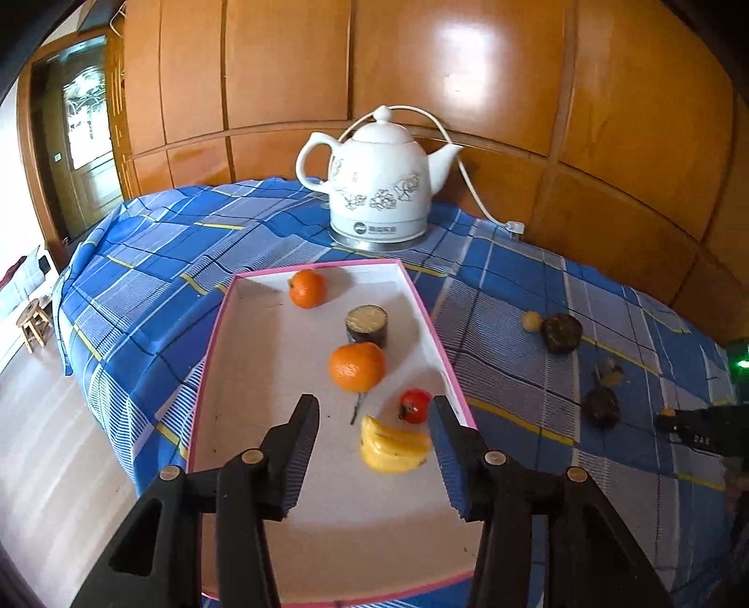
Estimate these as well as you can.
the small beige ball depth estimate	27.2 cm
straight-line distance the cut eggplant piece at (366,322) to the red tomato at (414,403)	8.2 cm
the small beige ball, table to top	1.7 cm
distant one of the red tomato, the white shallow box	the red tomato
